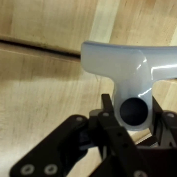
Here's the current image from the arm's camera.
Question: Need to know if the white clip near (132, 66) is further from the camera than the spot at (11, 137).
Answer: no

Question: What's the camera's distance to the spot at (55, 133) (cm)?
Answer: 10.5 cm

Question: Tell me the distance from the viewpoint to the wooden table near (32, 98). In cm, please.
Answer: 20.0 cm

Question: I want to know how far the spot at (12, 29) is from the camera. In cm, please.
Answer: 16.8 cm

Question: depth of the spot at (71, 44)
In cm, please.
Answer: 19.8 cm

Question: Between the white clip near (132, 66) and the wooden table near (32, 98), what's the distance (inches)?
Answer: 4.6 in

